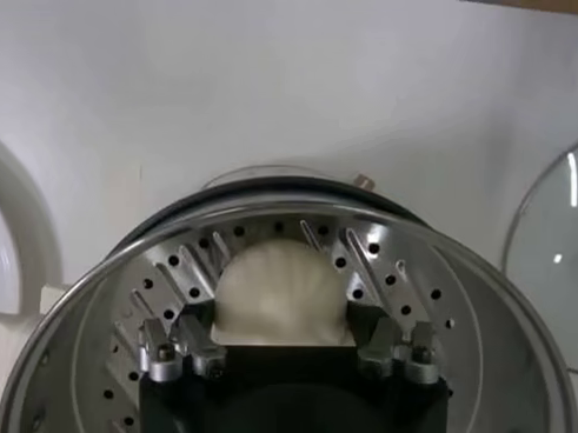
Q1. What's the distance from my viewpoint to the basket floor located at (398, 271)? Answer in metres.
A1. 0.257 m

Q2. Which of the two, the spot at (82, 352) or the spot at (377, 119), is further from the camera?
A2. the spot at (377, 119)

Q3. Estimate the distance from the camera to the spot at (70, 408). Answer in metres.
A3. 0.241 m

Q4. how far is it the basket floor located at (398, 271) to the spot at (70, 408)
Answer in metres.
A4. 0.231 m

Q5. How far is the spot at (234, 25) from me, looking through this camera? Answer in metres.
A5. 0.350 m

